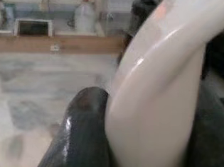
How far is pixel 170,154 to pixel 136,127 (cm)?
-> 1.1 centimeters
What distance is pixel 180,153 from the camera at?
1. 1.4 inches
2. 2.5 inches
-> 2
